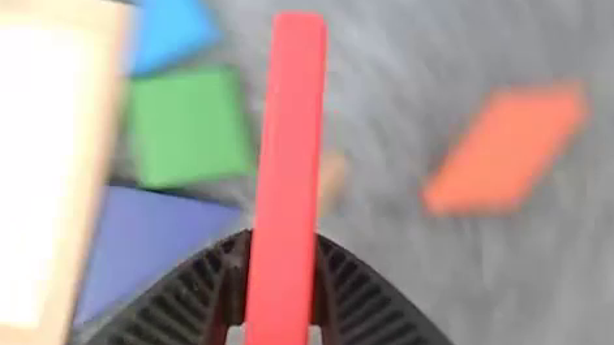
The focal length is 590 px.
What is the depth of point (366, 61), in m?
0.216
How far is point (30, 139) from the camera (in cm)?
19.1
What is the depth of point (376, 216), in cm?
21.9
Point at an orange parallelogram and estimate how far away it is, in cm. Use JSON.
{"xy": [506, 146], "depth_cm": 22.1}
